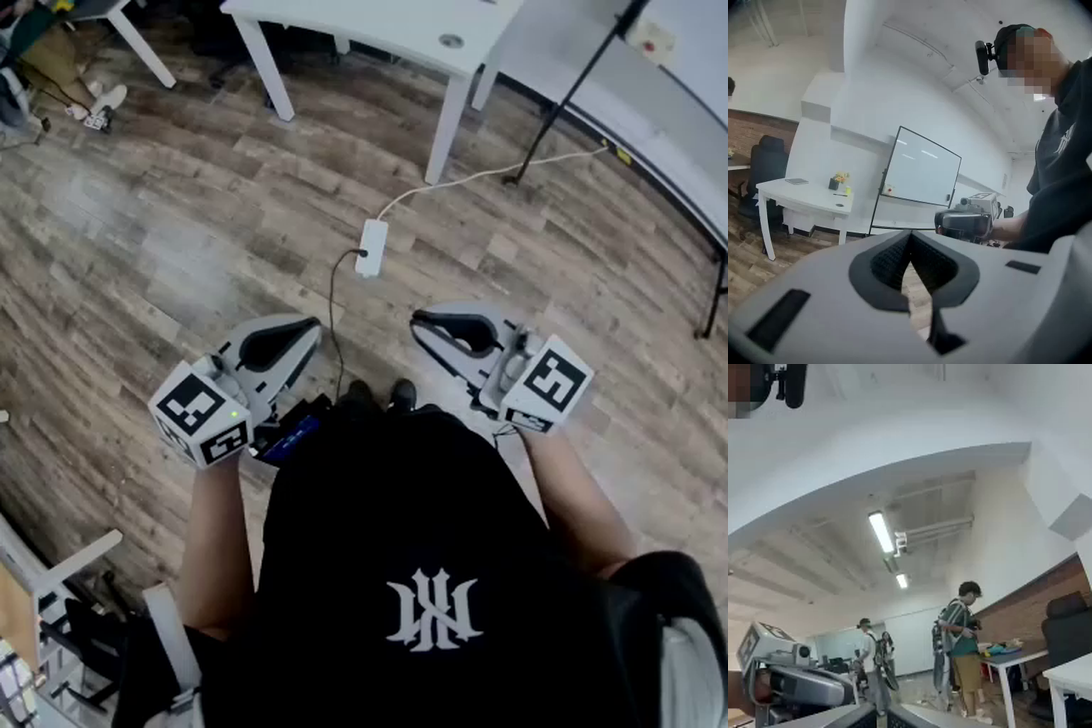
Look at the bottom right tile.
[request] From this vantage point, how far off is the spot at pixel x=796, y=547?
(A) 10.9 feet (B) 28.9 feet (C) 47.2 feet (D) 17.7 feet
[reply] A
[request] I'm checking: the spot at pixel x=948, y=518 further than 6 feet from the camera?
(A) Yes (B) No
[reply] A
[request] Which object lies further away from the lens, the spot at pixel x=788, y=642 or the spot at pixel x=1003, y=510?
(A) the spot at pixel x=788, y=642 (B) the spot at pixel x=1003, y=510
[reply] B
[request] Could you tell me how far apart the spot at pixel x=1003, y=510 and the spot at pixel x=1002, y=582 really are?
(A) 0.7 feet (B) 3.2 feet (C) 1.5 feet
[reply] B
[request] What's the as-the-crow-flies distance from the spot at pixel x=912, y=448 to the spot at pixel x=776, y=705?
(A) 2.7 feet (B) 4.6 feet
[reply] B
